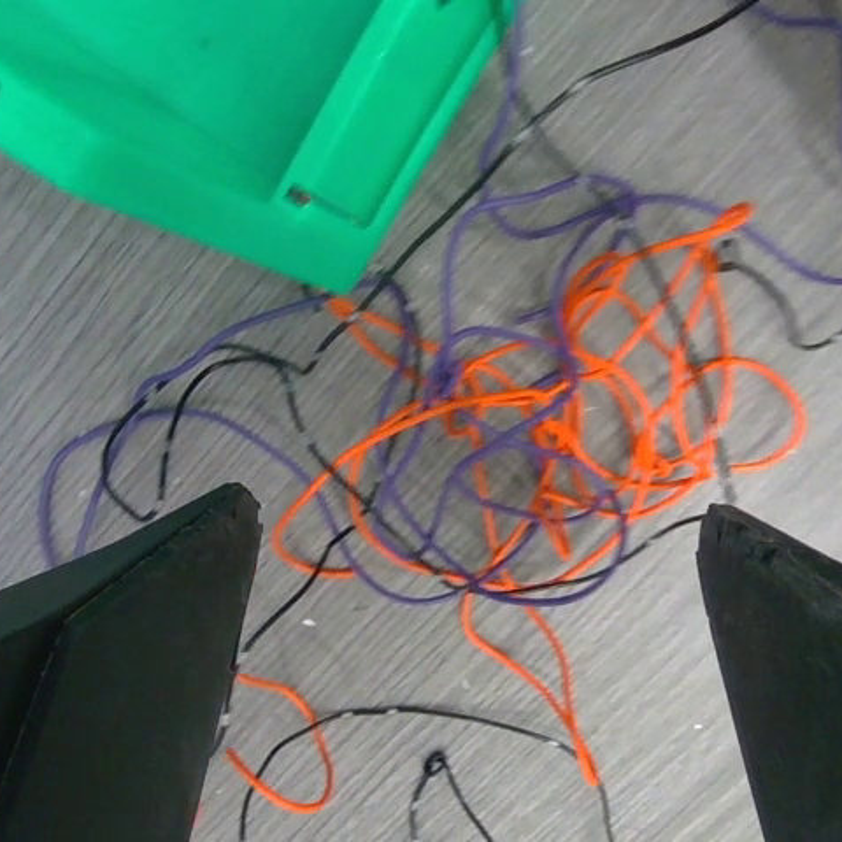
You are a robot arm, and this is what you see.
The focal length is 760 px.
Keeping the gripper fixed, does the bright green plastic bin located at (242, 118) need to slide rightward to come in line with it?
Yes
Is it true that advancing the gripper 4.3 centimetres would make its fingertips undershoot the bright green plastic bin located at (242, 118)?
Yes
